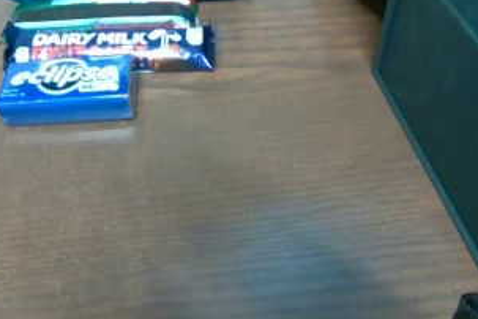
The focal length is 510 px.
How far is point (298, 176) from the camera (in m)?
0.273
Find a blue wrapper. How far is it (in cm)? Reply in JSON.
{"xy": [63, 90], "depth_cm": 29.6}
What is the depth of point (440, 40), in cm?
23.9
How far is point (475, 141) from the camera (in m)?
0.225
